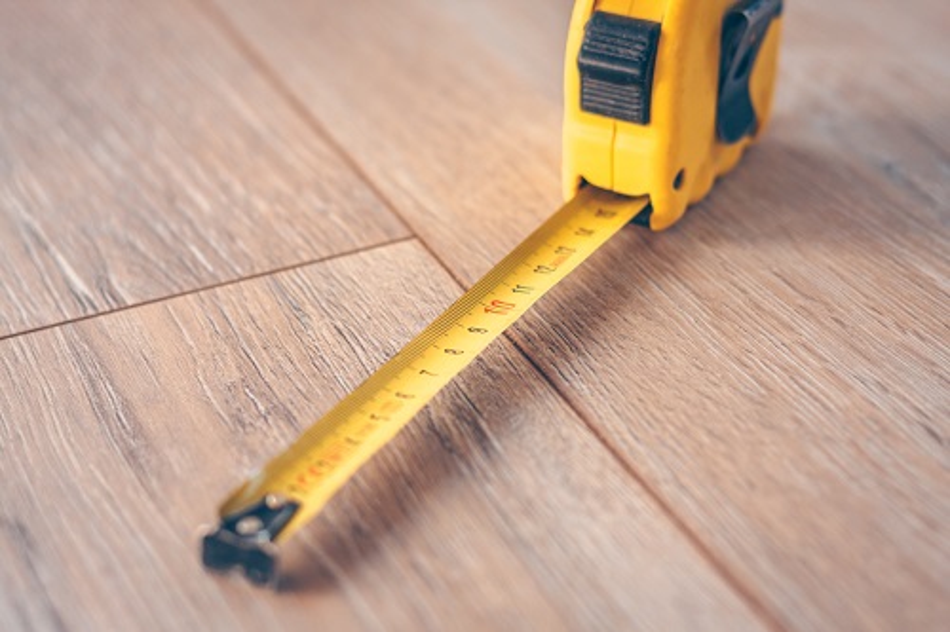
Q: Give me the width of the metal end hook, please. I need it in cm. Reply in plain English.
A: 1.7 cm
